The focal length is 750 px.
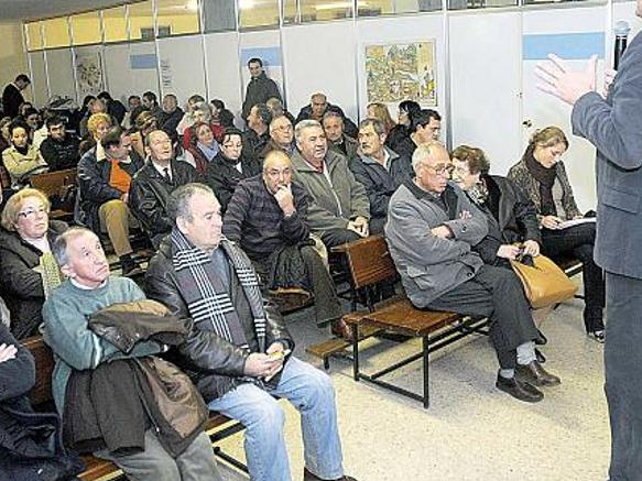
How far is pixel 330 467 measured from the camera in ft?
9.91

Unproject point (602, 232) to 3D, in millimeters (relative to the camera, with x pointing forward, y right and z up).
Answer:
(2330, 860, 24)

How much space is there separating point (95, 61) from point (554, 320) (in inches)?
444

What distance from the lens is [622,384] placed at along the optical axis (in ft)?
7.84

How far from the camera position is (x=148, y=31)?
1228 centimetres

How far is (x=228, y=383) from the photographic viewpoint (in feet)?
9.45

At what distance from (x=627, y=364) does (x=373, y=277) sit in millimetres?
1923

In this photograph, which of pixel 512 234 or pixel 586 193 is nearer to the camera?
pixel 512 234

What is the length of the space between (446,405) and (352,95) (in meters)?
5.84

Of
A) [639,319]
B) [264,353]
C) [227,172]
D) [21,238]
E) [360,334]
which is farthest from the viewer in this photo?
[227,172]

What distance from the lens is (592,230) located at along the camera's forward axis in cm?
480

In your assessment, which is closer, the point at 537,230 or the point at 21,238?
the point at 21,238

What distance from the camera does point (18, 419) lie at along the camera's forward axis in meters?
2.48

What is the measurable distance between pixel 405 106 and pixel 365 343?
361 cm

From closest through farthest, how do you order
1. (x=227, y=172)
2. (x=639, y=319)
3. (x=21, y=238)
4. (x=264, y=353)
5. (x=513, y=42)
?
(x=639, y=319)
(x=264, y=353)
(x=21, y=238)
(x=227, y=172)
(x=513, y=42)

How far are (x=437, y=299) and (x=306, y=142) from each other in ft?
5.87

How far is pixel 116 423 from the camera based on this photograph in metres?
2.50

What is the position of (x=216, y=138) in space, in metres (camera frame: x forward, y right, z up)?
(7.75, -1.08, 1.06)

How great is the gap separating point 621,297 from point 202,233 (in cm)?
155

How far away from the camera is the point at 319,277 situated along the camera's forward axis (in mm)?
4533

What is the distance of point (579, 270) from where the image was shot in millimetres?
4960

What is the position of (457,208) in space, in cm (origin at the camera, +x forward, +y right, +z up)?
(413, 74, 17)

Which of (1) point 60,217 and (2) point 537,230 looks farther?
(1) point 60,217
